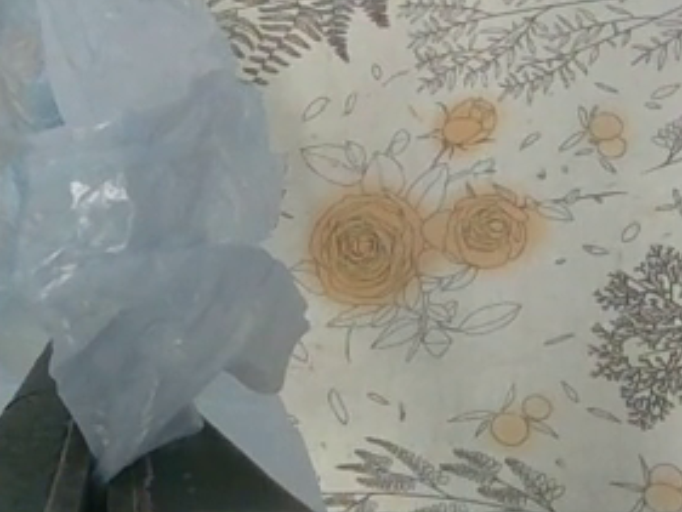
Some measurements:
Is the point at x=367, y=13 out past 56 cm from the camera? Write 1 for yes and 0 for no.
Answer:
0
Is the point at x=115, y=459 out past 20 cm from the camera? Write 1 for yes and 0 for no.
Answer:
0
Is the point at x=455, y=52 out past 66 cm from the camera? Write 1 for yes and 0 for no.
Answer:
0
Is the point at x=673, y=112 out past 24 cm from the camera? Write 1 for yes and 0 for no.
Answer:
1
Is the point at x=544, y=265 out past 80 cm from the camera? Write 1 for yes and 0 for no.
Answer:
0
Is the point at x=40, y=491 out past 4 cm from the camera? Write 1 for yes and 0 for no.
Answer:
1
